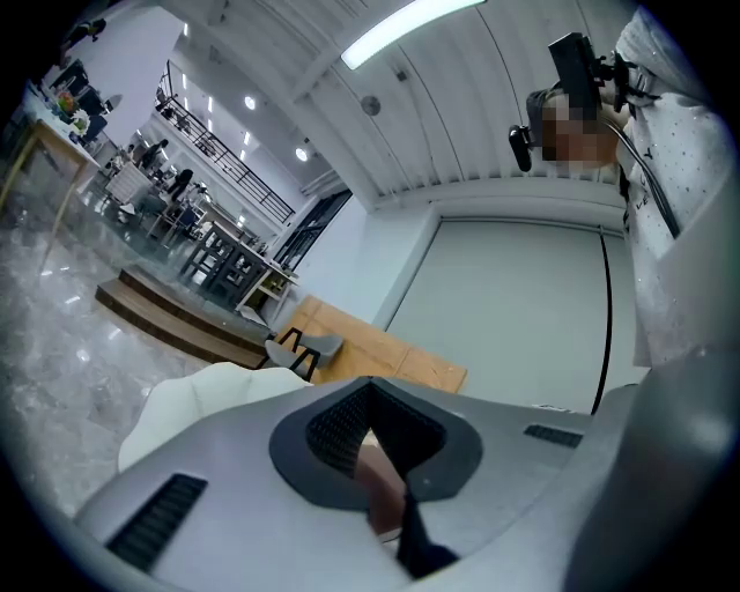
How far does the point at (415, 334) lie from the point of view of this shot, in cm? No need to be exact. 137 centimeters, roughly.
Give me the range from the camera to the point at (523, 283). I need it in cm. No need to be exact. Its depth is about 107 centimeters.
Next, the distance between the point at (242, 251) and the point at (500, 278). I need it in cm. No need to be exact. My estimate is 269 centimeters.
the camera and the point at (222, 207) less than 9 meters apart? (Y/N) Y.
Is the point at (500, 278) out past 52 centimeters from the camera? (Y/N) Y.
